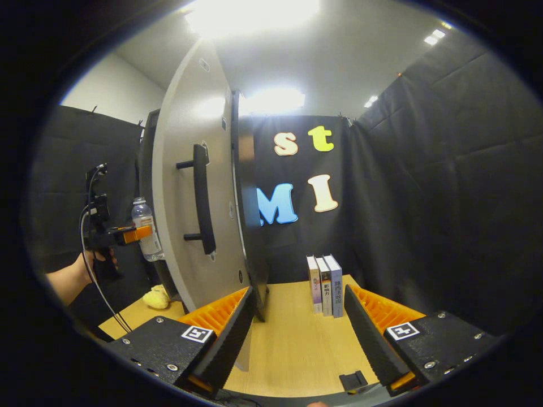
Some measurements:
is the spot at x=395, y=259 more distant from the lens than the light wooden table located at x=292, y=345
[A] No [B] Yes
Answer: B
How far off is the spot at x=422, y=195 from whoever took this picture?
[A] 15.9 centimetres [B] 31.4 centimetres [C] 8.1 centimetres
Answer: B
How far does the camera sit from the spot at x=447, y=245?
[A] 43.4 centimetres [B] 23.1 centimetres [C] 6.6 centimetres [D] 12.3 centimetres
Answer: B
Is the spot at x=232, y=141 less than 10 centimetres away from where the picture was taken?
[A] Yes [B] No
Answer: B
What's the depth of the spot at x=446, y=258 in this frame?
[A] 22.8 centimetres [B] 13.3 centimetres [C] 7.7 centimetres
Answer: A
